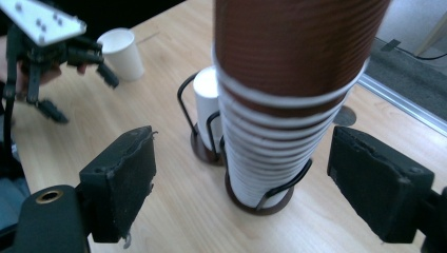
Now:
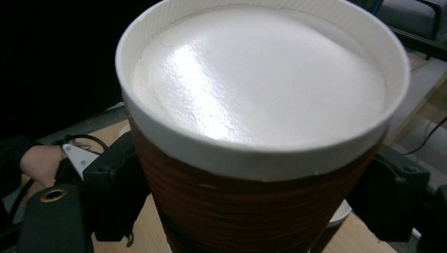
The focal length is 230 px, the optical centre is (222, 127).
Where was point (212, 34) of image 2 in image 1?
out of view
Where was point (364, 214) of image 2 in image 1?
on the gripper
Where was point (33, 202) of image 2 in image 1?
on the gripper
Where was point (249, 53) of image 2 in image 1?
out of view
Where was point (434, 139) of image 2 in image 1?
out of view
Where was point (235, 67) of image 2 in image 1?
out of view
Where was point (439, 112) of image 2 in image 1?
out of view
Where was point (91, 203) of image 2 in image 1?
on the gripper
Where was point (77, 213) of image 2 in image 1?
on the gripper
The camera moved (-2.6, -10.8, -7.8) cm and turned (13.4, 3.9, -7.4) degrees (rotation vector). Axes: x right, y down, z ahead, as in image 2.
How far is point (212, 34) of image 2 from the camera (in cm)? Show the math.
Same point in image 1: out of view, so can't triangulate
Estimated depth: about 7.6 cm
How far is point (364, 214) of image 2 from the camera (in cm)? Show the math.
Same point in image 1: it moves with the camera, so can't triangulate
Estimated depth: about 7.8 cm
